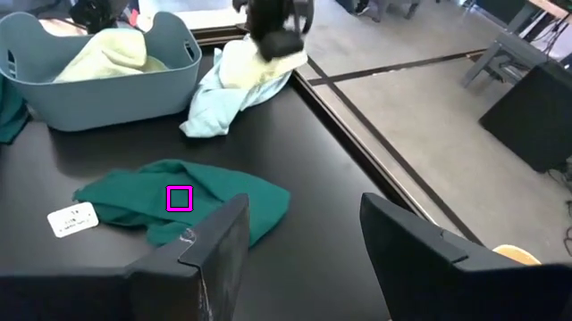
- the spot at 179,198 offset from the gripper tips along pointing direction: 0.264 m
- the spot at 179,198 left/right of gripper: left
